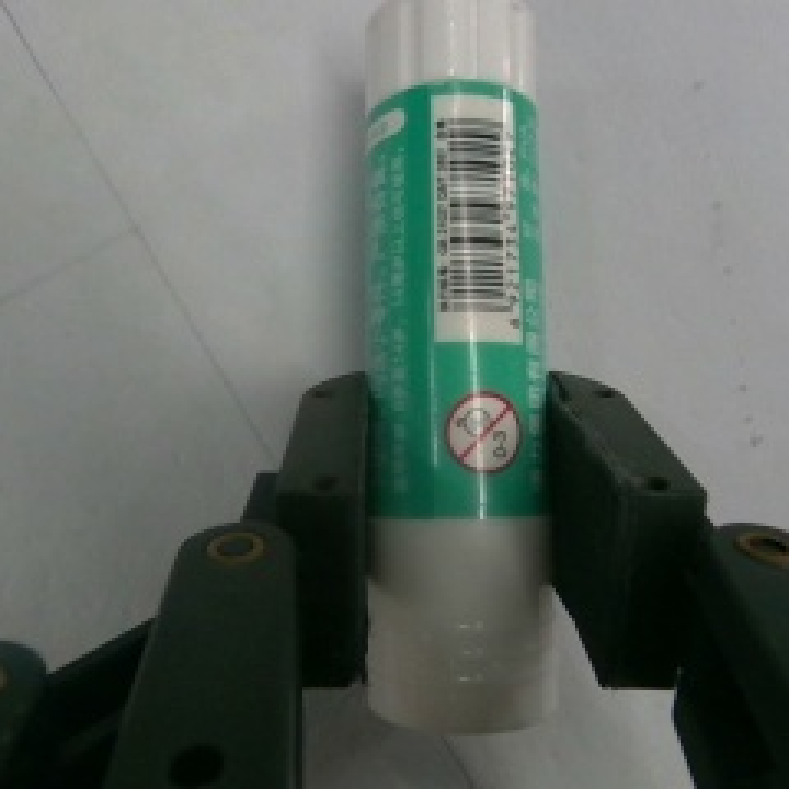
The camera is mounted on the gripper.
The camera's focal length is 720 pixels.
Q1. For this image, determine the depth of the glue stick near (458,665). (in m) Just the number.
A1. 0.074

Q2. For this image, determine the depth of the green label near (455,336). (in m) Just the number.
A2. 0.076

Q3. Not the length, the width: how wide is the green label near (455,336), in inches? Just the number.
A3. 0.8

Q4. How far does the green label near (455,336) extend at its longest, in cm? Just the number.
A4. 4.7

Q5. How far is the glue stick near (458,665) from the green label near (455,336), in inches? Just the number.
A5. 1.4

